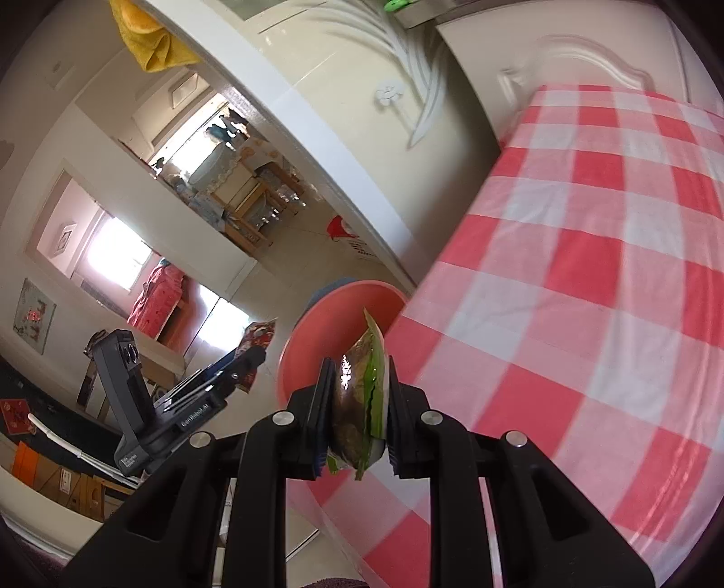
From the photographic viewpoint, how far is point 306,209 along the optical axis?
2175 mm

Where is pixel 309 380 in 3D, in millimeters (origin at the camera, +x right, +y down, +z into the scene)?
(-76, 132, 411)

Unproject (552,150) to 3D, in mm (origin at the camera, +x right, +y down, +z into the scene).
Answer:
(199, -147, 203)

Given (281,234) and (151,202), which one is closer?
(151,202)

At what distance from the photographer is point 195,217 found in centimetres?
185.0

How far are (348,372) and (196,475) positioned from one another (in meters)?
0.06

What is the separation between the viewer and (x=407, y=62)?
14.42 inches

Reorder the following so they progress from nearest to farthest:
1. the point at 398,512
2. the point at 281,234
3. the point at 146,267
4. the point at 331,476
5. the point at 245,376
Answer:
the point at 398,512 < the point at 331,476 < the point at 245,376 < the point at 281,234 < the point at 146,267

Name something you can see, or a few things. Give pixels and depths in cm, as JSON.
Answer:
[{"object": "green snack packet", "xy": [362, 389], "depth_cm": 8.6}, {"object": "pink basin", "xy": [307, 330], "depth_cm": 41.7}]

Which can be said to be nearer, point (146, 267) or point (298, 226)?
point (298, 226)

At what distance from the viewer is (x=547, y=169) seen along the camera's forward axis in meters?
0.20

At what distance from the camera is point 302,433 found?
7.5 centimetres

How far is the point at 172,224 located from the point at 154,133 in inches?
136.26

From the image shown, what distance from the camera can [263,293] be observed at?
1.85 metres

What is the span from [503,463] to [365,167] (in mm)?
436

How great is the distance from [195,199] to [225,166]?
1.356 feet

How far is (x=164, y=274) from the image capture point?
10.643ft

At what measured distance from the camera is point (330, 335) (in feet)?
1.45
